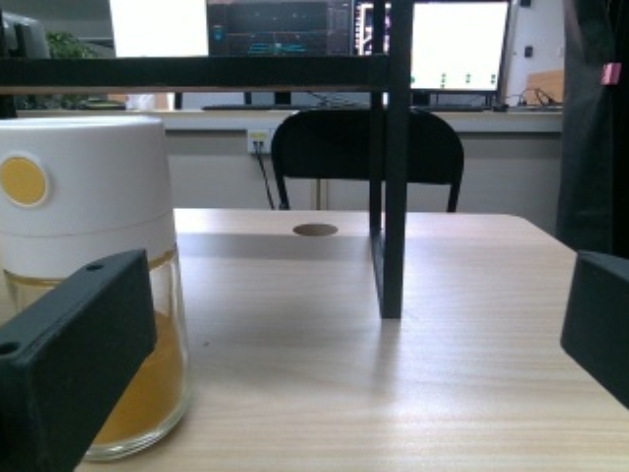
What's the z-distance of point 199,412 from the camera?

About 219 mm.

How distant is point 199,412 from point 221,327?

About 86 mm.

Point 537,329 farther than point 195,384 by?

About 56 mm.

